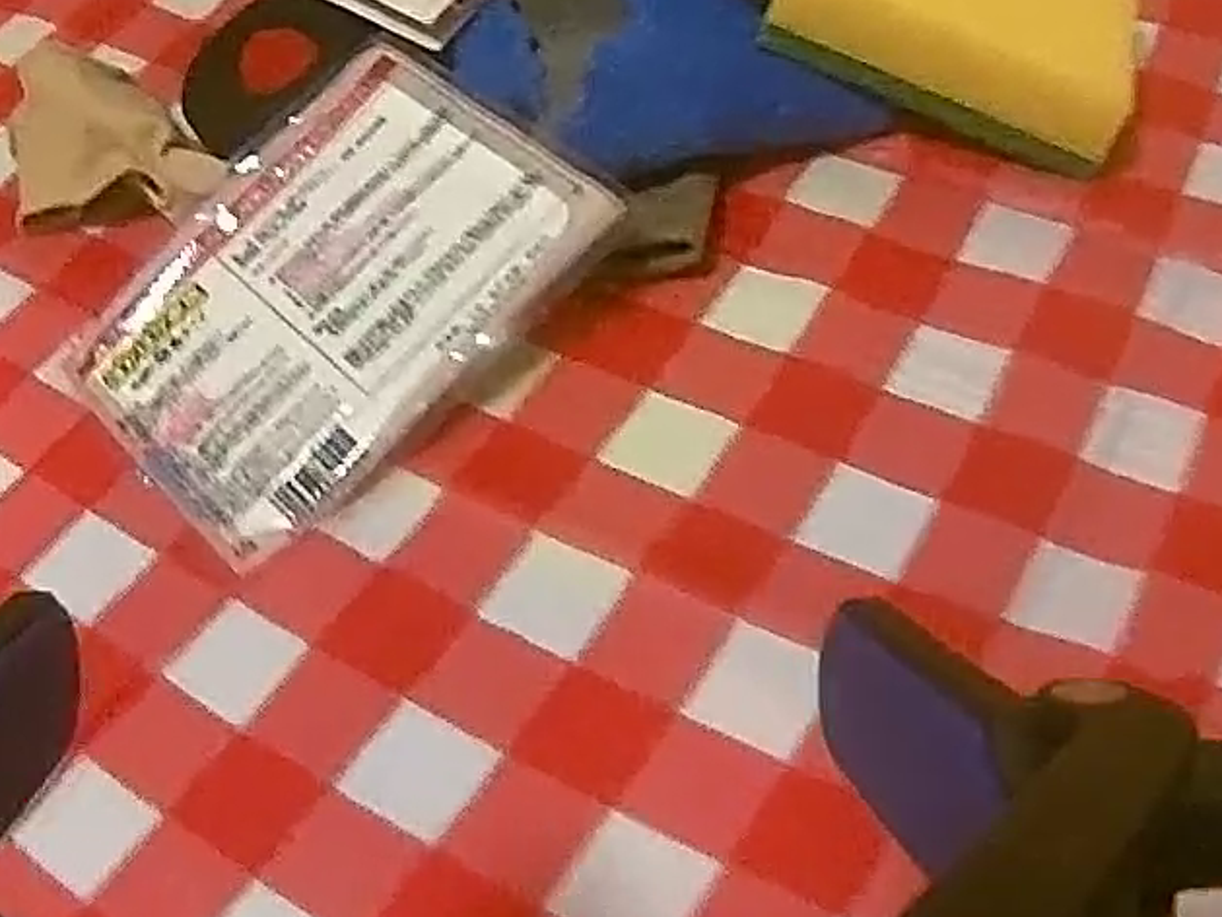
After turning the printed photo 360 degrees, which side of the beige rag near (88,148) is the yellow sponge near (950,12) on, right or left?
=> right
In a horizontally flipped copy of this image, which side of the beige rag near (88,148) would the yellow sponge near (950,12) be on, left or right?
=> left
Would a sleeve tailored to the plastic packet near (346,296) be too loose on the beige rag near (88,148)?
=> yes
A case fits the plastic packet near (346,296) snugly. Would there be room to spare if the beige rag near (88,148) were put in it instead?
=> yes
